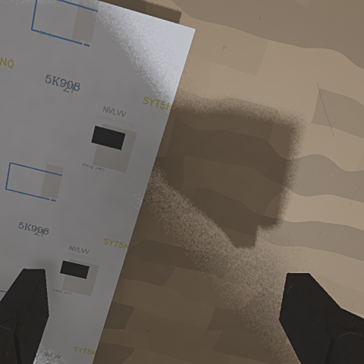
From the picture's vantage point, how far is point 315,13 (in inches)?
5.42

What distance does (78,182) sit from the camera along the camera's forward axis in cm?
13.8

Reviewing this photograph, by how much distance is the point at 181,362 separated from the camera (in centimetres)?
19.0

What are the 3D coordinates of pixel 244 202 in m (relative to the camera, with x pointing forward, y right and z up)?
(0.161, 0.025, -0.008)

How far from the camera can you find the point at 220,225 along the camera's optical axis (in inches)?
6.46

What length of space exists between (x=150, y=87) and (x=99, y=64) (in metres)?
0.02

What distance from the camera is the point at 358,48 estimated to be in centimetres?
14.4

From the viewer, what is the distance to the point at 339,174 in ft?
0.53

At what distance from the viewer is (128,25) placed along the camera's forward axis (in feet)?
0.40

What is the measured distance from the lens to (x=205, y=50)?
0.450 feet

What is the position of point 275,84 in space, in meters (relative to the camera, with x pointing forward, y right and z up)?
(0.145, 0.033, 0.035)

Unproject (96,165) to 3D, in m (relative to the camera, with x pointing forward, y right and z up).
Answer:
(0.136, -0.031, 0.006)

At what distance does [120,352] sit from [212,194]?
0.09 m

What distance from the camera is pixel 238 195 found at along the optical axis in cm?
16.0
